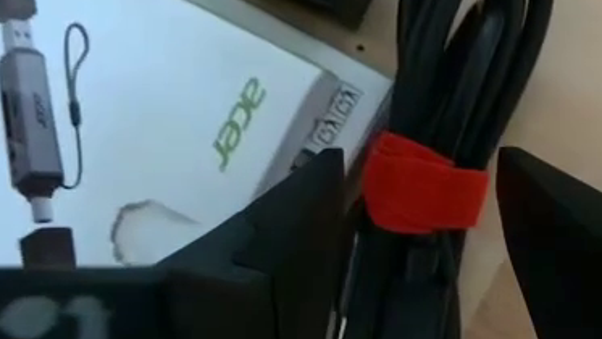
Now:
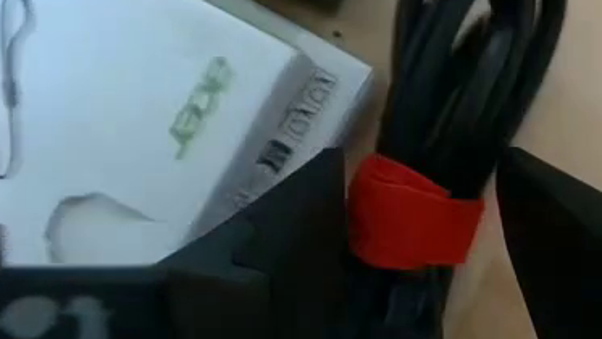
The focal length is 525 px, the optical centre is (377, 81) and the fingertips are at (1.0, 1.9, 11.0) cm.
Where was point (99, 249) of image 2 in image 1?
[154, 250]
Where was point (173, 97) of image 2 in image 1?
[214, 115]
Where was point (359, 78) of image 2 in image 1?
[381, 90]
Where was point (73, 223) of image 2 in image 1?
[131, 227]
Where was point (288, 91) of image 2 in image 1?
[316, 105]
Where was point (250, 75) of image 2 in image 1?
[282, 92]
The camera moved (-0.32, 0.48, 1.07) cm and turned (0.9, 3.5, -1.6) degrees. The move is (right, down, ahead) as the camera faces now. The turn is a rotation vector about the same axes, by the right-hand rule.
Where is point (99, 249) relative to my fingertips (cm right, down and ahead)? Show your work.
Match in image 1: (154, 250)
Lens distortion: small, but the shift is too small to rely on once the turn is undone
Depth by eye ≈ 9.6 cm
Right of the camera = (x − centre x) × depth ÷ focal length = (99 − 377) × 9.6 ÷ 525 = -5.1 cm
Down from the camera = (y − centre y) × depth ÷ focal length = (249 − 81) × 9.6 ÷ 525 = 3.1 cm
From the fingertips = (right, down, depth) − fingertips = (-5.1, 3.1, 9.6) − (1.0, 1.9, 11.0) = (-6.1, 1.2, -1.4) cm
Between the fingers? no
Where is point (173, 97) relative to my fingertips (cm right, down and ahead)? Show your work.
Match in image 1: (214, 115)
Lens distortion: small
With the camera's turn undone = (214, 115) rotated by (-0.9, -3.5, 1.6) degrees = (177, 119)
Parallax in y = 119 − 97 = 22 px
Pixels from centre = 119 − 81 = 38 px
Depth = (focal length × move down − pixels from centre × move ahead) ÷ parallax = (525 × 0.48 − 38 × 1.07) ÷ 22 = (252 − 40.66) ÷ 22 = 211.34 ÷ 22 = 9.6 cm
Right of the camera = (x − centre x) × depth ÷ focal length = (173 − 377) × 9.6 ÷ 525 = -3.7 cm
Down from the camera = (y − centre y) × depth ÷ focal length = (97 − 81) × 9.6 ÷ 525 = 0.3 cm
From the fingertips = (right, down, depth) − fingertips = (-3.7, 0.3, 9.6) − (1.0, 1.9, 11.0) = (-4.7, -1.6, -1.4) cm
Between the fingers? no
